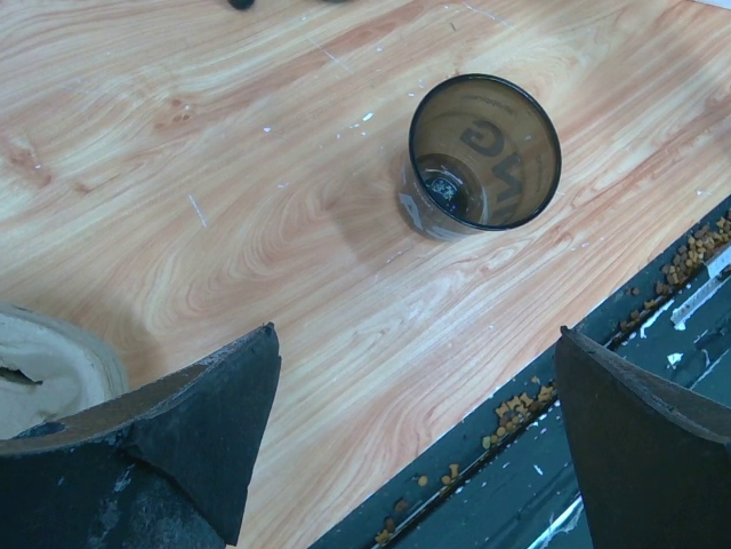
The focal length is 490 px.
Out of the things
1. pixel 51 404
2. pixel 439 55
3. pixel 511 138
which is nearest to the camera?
pixel 51 404

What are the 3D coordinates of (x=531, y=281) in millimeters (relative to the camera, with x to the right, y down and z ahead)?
(124, 5, 355)

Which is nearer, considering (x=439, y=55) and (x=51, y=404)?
(x=51, y=404)

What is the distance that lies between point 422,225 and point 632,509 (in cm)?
25.0

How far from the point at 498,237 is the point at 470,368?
9.8 cm

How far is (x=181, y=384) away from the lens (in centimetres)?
10.1

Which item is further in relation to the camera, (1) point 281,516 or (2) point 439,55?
(2) point 439,55

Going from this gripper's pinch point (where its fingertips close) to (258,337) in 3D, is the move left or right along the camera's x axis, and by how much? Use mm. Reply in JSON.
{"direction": "left", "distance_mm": 43}

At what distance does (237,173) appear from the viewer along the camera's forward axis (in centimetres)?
33.4

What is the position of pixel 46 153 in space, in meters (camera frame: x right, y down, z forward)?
(-0.190, -0.072, 0.317)

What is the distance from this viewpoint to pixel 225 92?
34.1 cm

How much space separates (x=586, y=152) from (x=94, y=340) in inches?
14.08

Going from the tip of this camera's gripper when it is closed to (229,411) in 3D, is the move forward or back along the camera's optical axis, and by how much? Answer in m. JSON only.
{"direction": "back", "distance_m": 0.036}

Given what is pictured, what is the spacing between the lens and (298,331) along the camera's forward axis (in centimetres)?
32.4

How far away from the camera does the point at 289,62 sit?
0.351 m

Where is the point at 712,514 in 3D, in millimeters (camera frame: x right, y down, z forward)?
(50, 34, 65)

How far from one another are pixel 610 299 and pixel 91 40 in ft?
1.331

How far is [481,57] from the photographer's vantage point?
1.237 ft

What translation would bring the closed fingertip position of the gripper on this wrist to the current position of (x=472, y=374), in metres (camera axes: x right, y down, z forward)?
(0.059, 0.051, 0.189)

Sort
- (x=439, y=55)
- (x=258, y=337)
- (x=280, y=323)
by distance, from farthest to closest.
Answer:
1. (x=439, y=55)
2. (x=280, y=323)
3. (x=258, y=337)

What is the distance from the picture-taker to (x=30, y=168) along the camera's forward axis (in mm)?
314

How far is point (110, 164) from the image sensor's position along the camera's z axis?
1.056 ft

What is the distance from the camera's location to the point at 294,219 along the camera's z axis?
33.5 centimetres

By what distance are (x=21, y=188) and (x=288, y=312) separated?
0.170 meters

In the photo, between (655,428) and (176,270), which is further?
(176,270)

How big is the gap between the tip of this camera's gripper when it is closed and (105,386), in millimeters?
157

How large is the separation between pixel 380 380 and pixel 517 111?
18.9 cm
